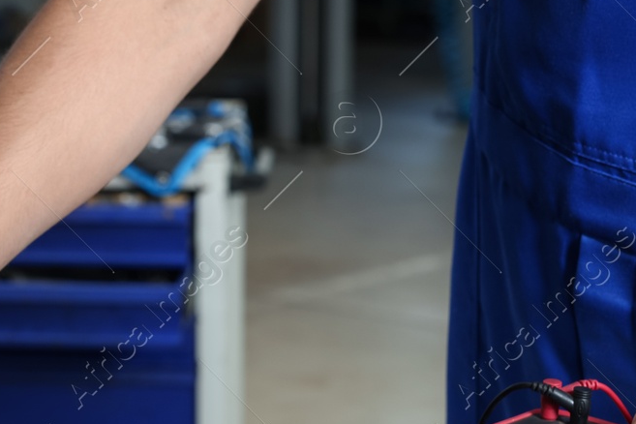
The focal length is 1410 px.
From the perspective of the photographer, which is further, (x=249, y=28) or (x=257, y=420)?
(x=249, y=28)

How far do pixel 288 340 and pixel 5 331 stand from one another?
208 cm

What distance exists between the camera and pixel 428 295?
178 inches

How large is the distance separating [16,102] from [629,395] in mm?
458

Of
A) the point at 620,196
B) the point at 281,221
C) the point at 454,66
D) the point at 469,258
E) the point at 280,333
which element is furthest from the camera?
the point at 454,66

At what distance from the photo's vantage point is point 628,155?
95 cm

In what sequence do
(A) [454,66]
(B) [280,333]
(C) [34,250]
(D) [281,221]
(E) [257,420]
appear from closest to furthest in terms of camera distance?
(C) [34,250] → (E) [257,420] → (B) [280,333] → (D) [281,221] → (A) [454,66]

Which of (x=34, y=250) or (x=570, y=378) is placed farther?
(x=34, y=250)

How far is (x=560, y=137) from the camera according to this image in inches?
38.4

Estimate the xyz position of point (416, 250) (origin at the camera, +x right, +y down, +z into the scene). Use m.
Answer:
(0.35, 0.14, 5.09)

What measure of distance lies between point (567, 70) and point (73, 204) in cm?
35

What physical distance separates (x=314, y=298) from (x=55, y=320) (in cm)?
250

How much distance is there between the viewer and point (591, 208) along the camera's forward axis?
95 centimetres

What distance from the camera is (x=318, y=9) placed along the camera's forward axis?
21.6 feet

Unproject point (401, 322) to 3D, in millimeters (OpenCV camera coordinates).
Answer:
(247, 332, 4243)

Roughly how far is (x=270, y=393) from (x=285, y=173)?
2687 millimetres

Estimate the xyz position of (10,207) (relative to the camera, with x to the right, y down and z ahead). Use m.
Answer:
(-0.20, 0.00, 0.92)

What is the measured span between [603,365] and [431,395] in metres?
2.68

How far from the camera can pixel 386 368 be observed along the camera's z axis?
381 centimetres

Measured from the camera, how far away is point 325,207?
18.6 feet

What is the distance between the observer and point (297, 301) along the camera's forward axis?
4408mm

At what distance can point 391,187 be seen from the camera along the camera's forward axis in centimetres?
599

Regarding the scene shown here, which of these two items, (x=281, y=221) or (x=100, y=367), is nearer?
(x=100, y=367)
